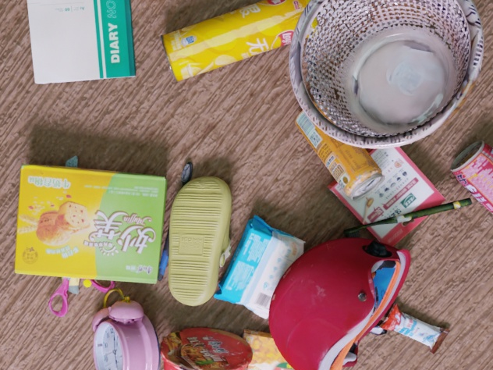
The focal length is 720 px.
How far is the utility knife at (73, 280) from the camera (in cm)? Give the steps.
Opposite edges: (71, 156), (74, 294)
Real size across the line of sight ≈ 20.8 cm
Apparent size = sqrt((74 - 71)^2 + (294 - 156)^2) = 138 px
Depth = focal length * real size / apparent size = 720 * 20.8 / 138 = 108.5 cm
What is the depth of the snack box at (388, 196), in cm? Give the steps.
Opposite edges: (335, 182), (394, 245)
Real size across the line of sight ≈ 12.6 cm
Apparent size = sqrt((394 - 335)^2 + (245 - 182)^2) = 86 px
Depth = focal length * real size / apparent size = 720 * 12.6 / 86 = 105.5 cm
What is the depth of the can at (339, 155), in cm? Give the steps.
Opposite edges: (301, 112), (360, 196)
Real size across the line of sight ≈ 14.4 cm
Apparent size = sqrt((360 - 301)^2 + (196 - 112)^2) = 103 px
Depth = focal length * real size / apparent size = 720 * 14.4 / 103 = 100.7 cm
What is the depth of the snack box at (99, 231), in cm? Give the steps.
Opposite edges: (16, 218), (163, 229)
Real size across the line of sight ≈ 21.5 cm
Apparent size = sqrt((163 - 16)^2 + (229 - 218)^2) = 147 px
Depth = focal length * real size / apparent size = 720 * 21.5 / 147 = 105.3 cm
